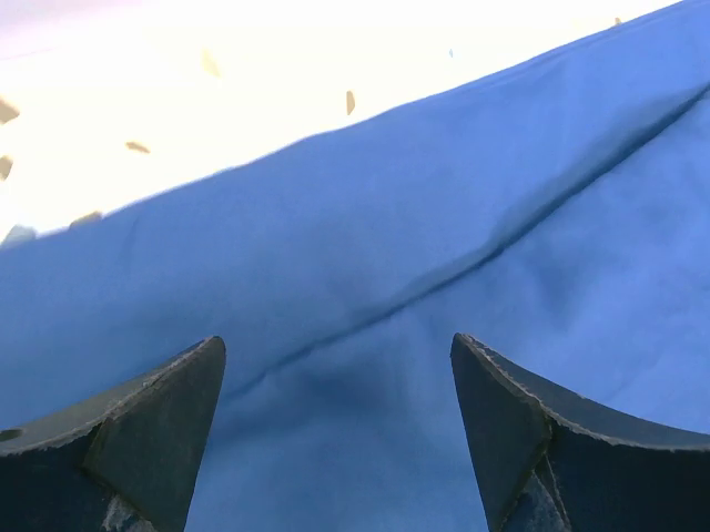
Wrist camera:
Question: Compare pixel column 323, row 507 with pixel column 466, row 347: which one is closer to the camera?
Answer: pixel column 466, row 347

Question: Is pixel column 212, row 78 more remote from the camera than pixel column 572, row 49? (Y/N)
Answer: N

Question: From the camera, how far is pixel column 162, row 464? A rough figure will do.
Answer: 4 inches

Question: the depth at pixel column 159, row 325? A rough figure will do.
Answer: 7 inches

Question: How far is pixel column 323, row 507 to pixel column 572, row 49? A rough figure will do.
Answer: 12 inches

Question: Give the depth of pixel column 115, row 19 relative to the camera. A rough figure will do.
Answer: 8 inches

